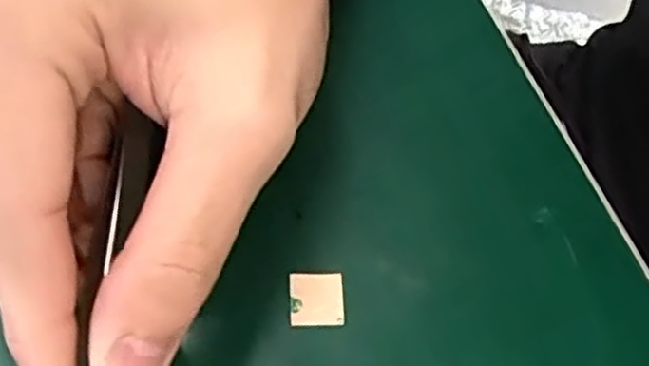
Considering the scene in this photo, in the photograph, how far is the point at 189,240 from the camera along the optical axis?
0.513ft

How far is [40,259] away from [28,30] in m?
0.045

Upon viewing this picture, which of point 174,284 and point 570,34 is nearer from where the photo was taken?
point 174,284

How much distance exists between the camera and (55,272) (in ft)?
0.493

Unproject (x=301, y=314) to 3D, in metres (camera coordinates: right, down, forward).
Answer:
(-0.007, 0.038, 0.211)

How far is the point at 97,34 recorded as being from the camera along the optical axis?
0.503 ft

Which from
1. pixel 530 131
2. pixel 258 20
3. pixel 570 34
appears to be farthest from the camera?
pixel 570 34

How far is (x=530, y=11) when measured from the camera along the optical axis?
1196 millimetres

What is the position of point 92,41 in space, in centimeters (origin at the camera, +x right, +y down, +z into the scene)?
(-4.8, -2.9, 15.2)

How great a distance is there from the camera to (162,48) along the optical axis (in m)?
0.165

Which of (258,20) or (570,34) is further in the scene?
(570,34)

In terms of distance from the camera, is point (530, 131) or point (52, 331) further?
point (530, 131)

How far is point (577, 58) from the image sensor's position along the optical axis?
0.507 meters

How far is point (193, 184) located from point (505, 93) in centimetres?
13.7

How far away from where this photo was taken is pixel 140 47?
16.2cm

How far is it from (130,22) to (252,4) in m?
0.030

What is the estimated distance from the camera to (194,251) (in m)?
0.156

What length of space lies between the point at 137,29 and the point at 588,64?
1.319 ft

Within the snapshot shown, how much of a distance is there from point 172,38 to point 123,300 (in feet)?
0.192

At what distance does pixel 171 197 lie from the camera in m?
0.159

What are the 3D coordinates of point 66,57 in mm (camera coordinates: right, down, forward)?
(-52, -25, 148)

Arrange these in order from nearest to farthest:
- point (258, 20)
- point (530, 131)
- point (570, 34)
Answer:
1. point (258, 20)
2. point (530, 131)
3. point (570, 34)
